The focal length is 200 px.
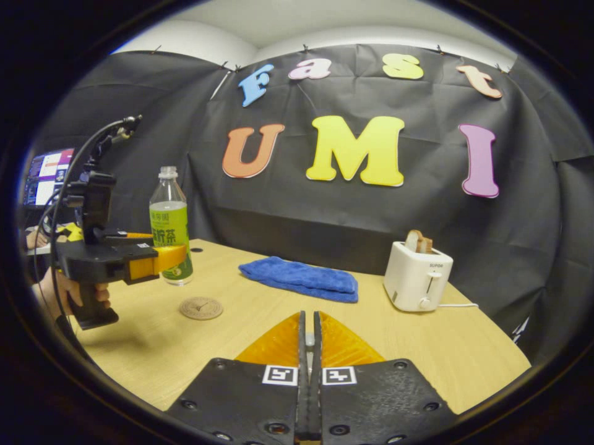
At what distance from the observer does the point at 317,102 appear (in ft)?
2.282

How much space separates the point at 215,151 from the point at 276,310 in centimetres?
88.5

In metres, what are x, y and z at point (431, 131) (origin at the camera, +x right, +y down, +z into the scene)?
(0.461, -0.370, 0.500)

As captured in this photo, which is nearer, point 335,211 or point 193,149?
point 335,211

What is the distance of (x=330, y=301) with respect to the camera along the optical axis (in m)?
0.450

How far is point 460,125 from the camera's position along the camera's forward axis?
41.7cm

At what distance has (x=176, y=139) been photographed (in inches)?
32.53

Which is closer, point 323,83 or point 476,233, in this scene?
point 476,233

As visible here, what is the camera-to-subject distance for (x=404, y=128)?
54.7 cm

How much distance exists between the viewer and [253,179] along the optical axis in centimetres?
80.7

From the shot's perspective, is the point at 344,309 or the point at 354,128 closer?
the point at 344,309

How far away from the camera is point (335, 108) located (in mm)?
663

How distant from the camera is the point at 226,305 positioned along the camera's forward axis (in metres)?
0.382

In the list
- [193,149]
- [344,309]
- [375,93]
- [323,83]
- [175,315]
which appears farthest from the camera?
[193,149]

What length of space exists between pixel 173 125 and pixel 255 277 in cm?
97.9

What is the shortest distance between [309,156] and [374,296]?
0.594 meters

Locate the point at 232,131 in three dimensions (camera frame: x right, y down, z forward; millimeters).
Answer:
(-333, -519, 863)

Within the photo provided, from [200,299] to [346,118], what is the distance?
32.02 inches

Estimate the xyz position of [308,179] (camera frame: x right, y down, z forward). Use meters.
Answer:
(0.041, -0.180, 0.710)

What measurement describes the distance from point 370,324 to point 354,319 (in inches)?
1.45

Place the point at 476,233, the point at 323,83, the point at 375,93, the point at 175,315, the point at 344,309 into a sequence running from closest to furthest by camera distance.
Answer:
the point at 175,315
the point at 344,309
the point at 476,233
the point at 375,93
the point at 323,83

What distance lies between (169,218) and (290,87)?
921mm

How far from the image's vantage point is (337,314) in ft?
1.284
